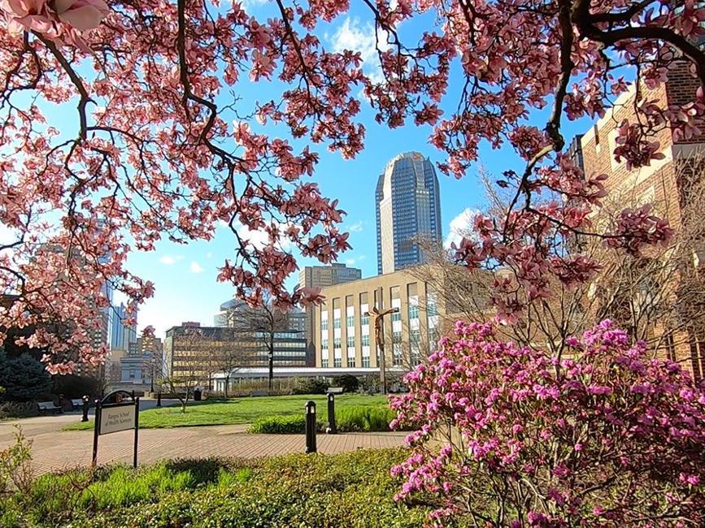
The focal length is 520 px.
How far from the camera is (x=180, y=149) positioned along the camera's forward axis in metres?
4.98

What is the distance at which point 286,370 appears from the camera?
4627 centimetres

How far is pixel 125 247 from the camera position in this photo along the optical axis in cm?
697

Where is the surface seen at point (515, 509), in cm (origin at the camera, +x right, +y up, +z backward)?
(108, -164, -351)

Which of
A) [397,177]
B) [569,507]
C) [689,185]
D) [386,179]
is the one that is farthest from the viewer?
[397,177]

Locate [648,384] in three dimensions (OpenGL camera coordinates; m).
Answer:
(1.70, -0.70, -3.08)

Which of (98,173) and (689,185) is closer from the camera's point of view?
(98,173)

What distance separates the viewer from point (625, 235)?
9.29 feet

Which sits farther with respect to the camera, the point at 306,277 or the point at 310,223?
the point at 306,277

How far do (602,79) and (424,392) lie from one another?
7.80 ft

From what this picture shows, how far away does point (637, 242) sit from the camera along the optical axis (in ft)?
9.33

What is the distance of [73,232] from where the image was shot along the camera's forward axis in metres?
6.08

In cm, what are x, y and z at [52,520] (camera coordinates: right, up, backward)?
(-279, -238, -470)

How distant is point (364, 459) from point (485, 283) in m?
4.13

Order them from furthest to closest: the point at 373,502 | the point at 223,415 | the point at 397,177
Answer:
the point at 397,177 > the point at 223,415 > the point at 373,502

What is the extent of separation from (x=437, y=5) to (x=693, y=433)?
3.63m

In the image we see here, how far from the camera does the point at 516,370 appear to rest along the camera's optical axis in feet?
11.1

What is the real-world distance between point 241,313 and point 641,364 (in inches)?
1478

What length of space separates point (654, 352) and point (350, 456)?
529 cm

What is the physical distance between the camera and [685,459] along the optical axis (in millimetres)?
3057

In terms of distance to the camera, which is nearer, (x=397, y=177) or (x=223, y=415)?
(x=223, y=415)

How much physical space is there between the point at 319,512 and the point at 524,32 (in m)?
4.02

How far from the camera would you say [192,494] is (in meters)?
4.96
